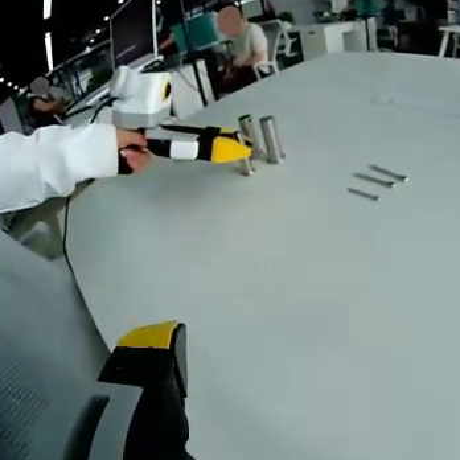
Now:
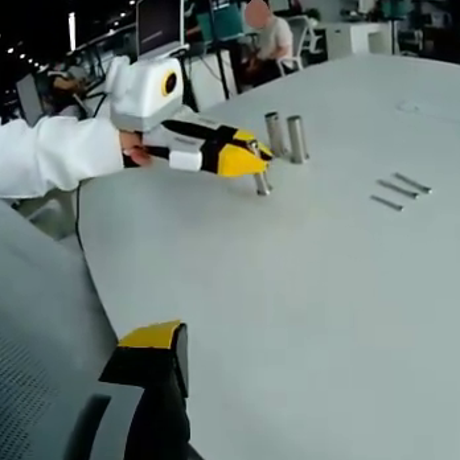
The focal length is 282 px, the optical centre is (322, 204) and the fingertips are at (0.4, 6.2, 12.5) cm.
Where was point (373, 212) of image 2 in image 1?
[354, 204]
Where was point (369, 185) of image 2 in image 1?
[346, 178]
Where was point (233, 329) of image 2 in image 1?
[224, 328]
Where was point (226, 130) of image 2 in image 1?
[212, 129]
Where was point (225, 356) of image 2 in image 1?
[217, 357]
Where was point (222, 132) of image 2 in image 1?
[209, 130]
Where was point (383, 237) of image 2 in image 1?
[367, 230]
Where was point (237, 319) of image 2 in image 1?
[227, 317]
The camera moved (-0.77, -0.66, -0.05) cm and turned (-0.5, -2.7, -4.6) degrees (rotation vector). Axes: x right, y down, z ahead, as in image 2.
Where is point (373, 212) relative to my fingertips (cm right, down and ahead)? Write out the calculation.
In image 1: (354, 204)
Lens distortion: small
Without the rotation = (354, 204) rotated by (0.5, 2.7, 4.6) degrees = (368, 205)
Shift in y = 205 - 212 = -7 px, too small to triangulate
Depth by eye ≈ 29.1 cm
Right of the camera = (x - centre x) * depth / focal length = (373 - 322) * 29.1 / 282 = 5.3 cm
Down from the camera = (y - centre y) * depth / focal length = (212 - 204) * 29.1 / 282 = 0.8 cm
From the fingertips = (right, down, depth) - fingertips = (5.3, 0.8, 29.1) - (0.4, 6.2, 12.5) = (4.9, -5.4, 16.6) cm
Between the fingers? no
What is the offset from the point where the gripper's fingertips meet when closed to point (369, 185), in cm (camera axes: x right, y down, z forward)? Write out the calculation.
In image 1: (346, 178)
Lens distortion: small
Without the rotation = (346, 178) rotated by (0.5, 2.7, 4.6) degrees = (362, 178)
Shift in x = 362 - 369 = -7 px, too small to triangulate
Depth by eye ≈ 32.9 cm
Right of the camera = (x - centre x) * depth / focal length = (369 - 322) * 32.9 / 282 = 5.5 cm
Down from the camera = (y - centre y) * depth / focal length = (185 - 204) * 32.9 / 282 = -2.2 cm
From the fingertips = (right, down, depth) - fingertips = (5.5, -2.2, 32.9) - (0.4, 6.2, 12.5) = (5.1, -8.4, 20.4) cm
Between the fingers? no
